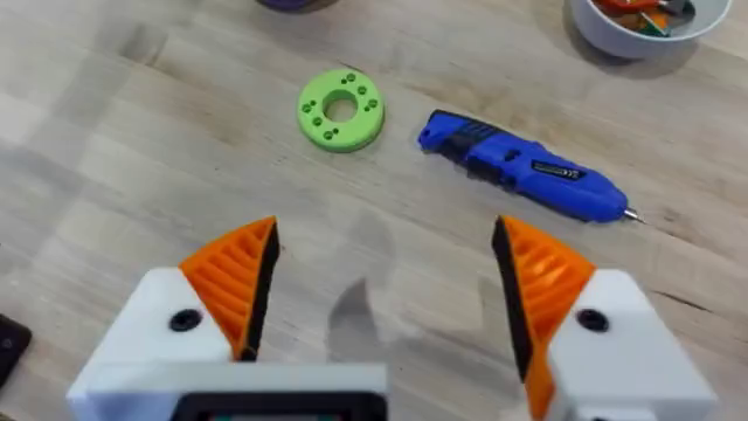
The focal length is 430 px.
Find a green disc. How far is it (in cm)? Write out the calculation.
Pixel: (344, 83)
Opposite edges: (297, 110), (383, 110)
Size in pixels = 383 - 297 = 86 px
Physical size ≈ 9.0 cm
Depth = focal length * physical size / size in pixels = 430 * 9.0 / 86 = 45.0 cm
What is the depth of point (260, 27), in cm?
49.3
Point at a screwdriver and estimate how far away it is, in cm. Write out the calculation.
Pixel: (507, 159)
Opposite edges: (426, 125), (638, 215)
Size in pixels = sqrt((638 - 426)^2 + (215 - 125)^2) = 230 px
Physical size ≈ 23.1 cm
Depth = focal length * physical size / size in pixels = 430 * 23.1 / 230 = 43.2 cm
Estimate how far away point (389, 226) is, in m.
0.432
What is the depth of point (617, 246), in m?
0.424
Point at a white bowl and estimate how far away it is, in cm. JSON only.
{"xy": [620, 41], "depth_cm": 42.4}
